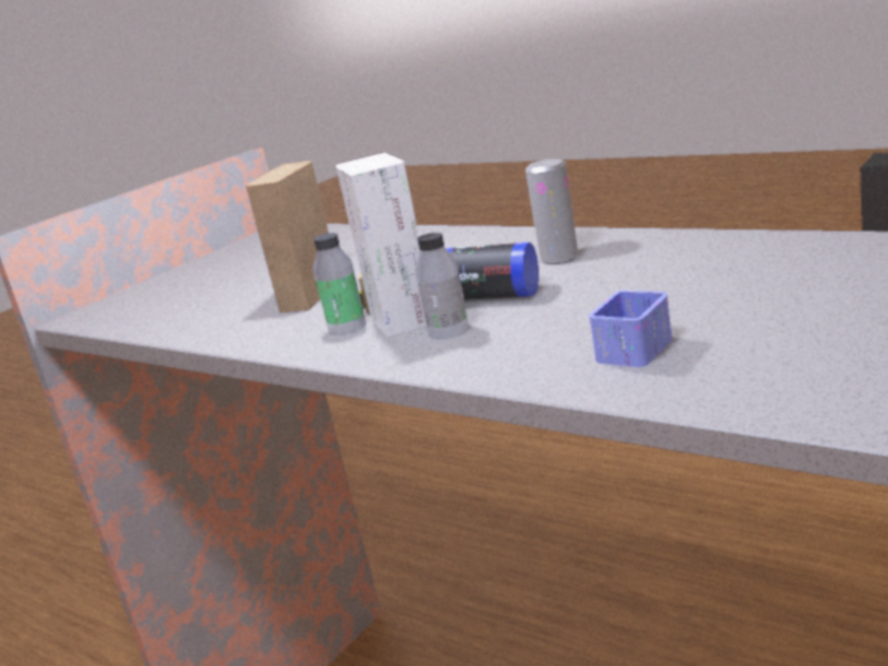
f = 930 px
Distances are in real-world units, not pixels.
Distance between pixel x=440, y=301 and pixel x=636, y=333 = 9.9in
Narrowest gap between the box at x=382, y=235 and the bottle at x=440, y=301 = 0.5in
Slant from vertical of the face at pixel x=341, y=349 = 90 degrees
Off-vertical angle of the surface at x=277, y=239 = 0 degrees
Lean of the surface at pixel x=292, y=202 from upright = 0 degrees
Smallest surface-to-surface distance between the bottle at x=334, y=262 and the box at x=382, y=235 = 0.3in
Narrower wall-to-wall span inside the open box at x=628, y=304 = 2.0in
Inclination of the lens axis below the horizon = 21 degrees
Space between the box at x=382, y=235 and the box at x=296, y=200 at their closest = 4.9in
